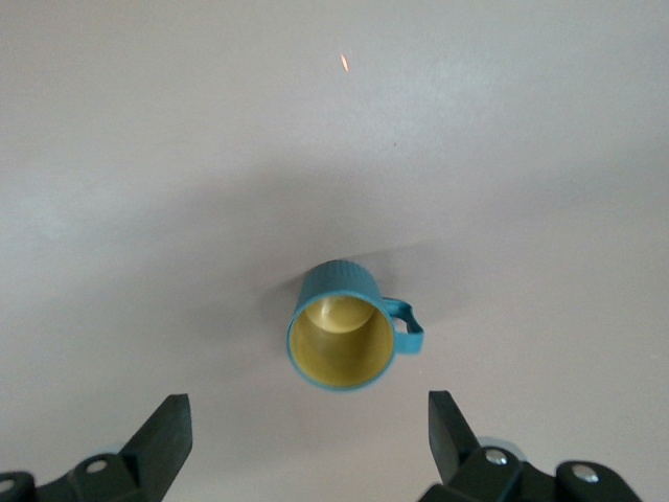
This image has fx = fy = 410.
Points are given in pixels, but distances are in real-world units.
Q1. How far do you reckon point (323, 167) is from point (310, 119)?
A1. 42 millimetres

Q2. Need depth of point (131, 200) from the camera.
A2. 366 millimetres

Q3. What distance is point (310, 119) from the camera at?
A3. 347 millimetres

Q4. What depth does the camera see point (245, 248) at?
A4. 378 millimetres

